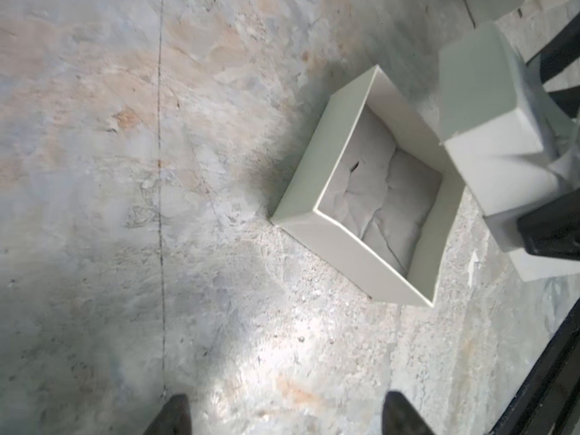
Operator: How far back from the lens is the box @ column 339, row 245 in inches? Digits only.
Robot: 5.7
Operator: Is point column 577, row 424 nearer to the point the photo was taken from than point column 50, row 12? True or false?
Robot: false
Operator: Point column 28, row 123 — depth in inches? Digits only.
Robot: 4.4
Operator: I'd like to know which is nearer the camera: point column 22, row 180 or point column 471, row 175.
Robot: point column 22, row 180
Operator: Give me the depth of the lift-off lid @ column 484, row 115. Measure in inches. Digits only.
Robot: 4.9
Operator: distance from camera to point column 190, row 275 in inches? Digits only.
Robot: 5.2
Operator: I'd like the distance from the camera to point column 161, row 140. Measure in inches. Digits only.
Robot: 5.2
